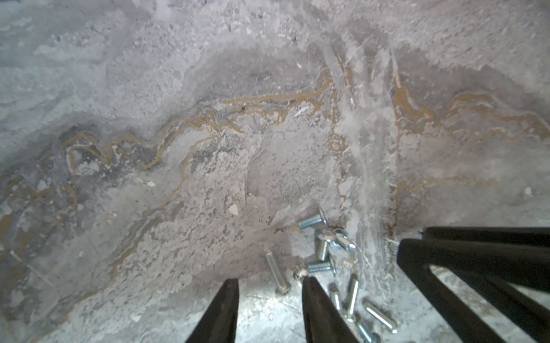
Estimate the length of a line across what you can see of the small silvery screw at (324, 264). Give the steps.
Physical size ≈ 1.5 cm
Edges: (310, 263), (335, 265)
Apparent size = √((335 − 310)² + (265 − 263)²) = 25 px
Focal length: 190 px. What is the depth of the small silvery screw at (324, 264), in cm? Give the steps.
Depth = focal length × physical size ÷ apparent size = 190 × 1.5 ÷ 25 = 11.4 cm
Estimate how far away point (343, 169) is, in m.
0.11
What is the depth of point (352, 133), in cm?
11.2
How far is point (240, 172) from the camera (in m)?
0.10
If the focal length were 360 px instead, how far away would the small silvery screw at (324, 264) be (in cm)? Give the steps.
Depth = focal length × physical size ÷ apparent size = 360 × 1.5 ÷ 25 = 21.6 cm
